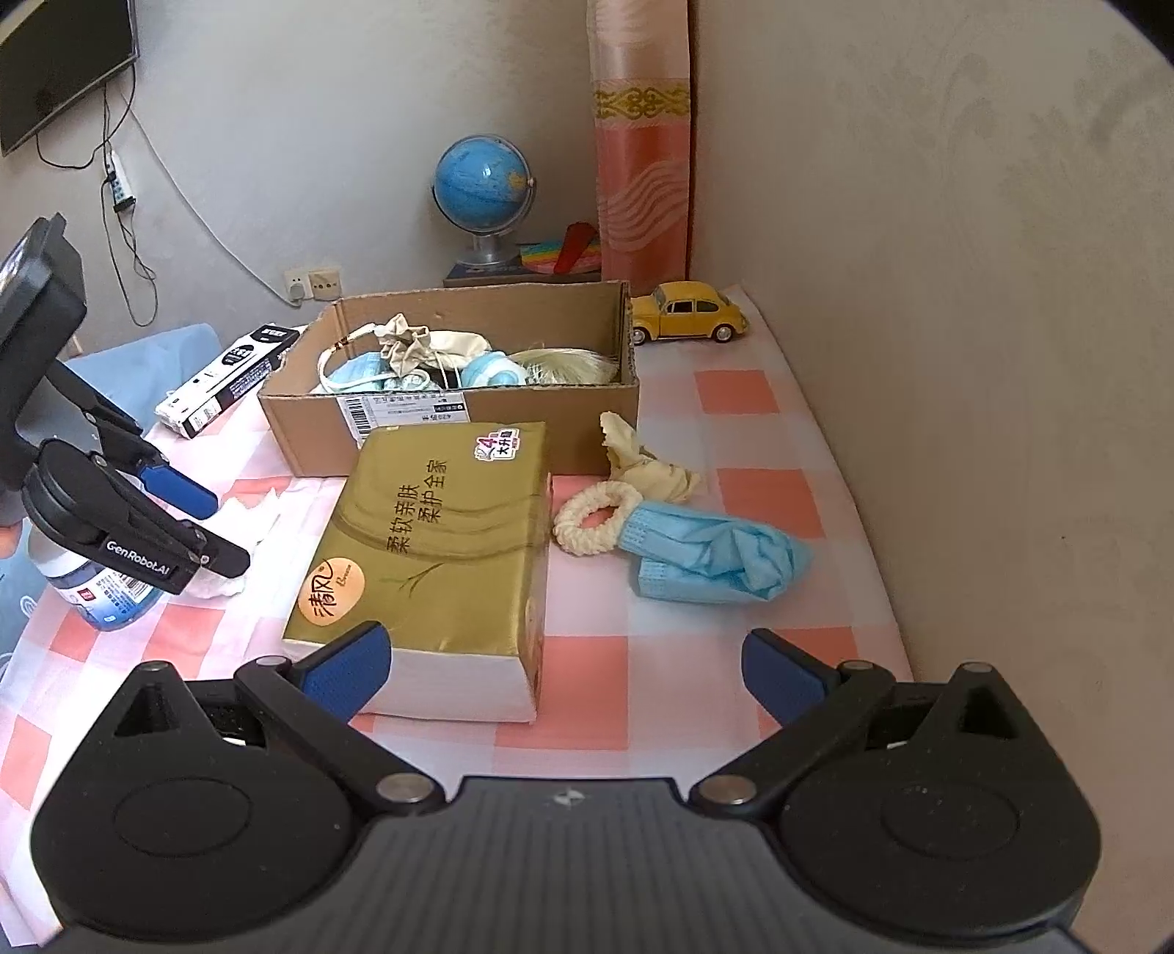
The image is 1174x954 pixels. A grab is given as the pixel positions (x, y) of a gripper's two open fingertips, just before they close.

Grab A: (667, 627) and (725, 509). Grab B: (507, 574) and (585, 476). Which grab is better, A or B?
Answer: A

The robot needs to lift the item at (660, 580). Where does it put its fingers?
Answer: [[620, 593], [717, 496]]

